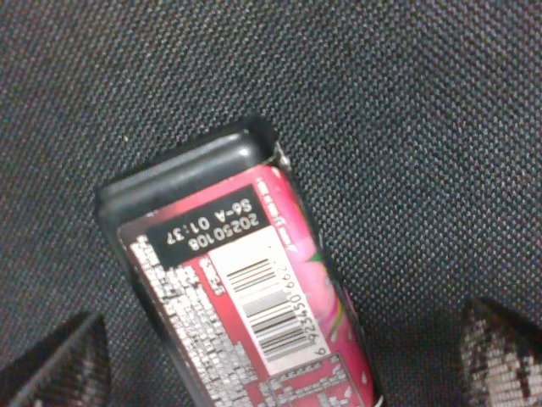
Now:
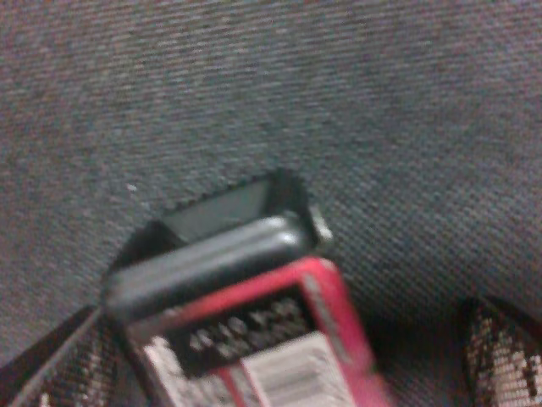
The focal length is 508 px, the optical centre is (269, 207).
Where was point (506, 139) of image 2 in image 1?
[442, 78]
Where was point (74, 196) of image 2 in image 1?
[78, 150]
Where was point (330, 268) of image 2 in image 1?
[277, 174]
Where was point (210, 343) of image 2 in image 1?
[182, 239]
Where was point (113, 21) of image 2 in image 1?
out of view
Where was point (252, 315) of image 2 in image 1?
[215, 214]
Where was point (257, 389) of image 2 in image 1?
[220, 275]
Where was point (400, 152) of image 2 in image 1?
[352, 94]
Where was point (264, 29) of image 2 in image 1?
out of view
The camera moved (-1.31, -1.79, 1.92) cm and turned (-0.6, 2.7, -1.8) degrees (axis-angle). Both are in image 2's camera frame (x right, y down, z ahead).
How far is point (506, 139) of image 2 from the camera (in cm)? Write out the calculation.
Same point in image 1: (442, 78)
Lens distortion: small
Corrected for the turn = (442, 78) rotated by (0.6, -2.7, 1.8) degrees = (420, 79)
Disparity in x = 420 - 506 = -86 px
Pixels from centre = 420 - 269 = 151 px
Depth = (focal length × move right - pixels from centre × move ahead) / disparity = (508 × (-1.31) - 151 × 1.92) / (-86) = (-665.48 - 289.92) / (-86) = -955.4 / (-86) = 11.1 cm
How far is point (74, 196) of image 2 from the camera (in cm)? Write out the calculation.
Same point in image 1: (78, 150)
Lens distortion: small
Corrected for the turn = (78, 150) rotated by (0.6, -2.7, 1.8) degrees = (52, 137)
Disparity in y = 137 - 196 = -59 px
Pixels from centre = 137 - 207 = -70 px
Depth = (focal length × move down - pixels from centre × move ahead) / disparity = (508 × (-1.79) - (-70) × 1.92) / (-59) = (-909.32 - (-134.4)) / (-59) = -774.92 / (-59) = 13.1 cm
